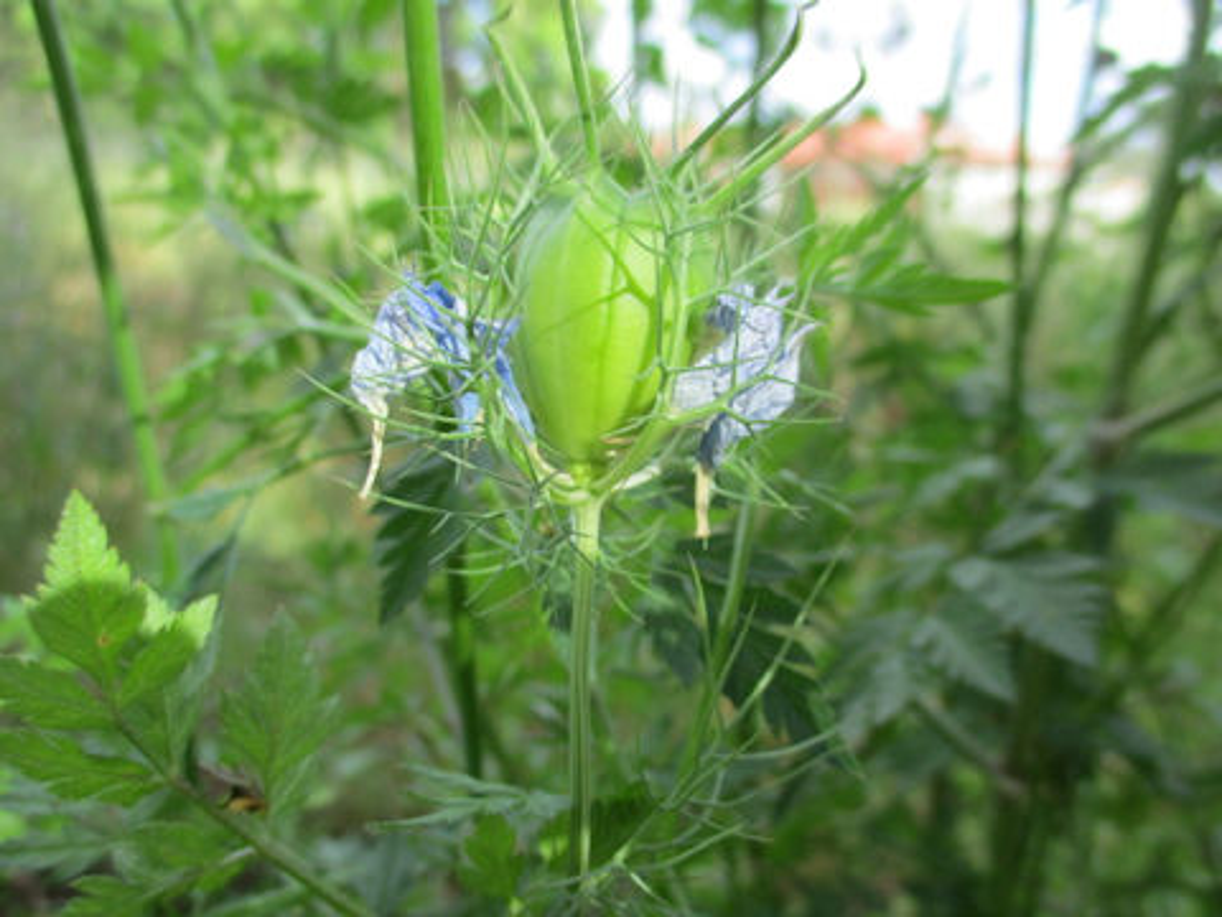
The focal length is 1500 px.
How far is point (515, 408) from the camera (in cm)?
13.0
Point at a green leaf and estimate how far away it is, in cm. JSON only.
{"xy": [278, 717], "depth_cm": 14.7}
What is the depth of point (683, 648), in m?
0.16
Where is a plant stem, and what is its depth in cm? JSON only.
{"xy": [584, 681], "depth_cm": 13.0}
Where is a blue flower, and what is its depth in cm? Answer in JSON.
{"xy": [739, 380], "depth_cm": 13.5}
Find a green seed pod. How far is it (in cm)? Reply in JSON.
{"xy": [599, 319], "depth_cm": 12.3}
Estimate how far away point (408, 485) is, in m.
0.16
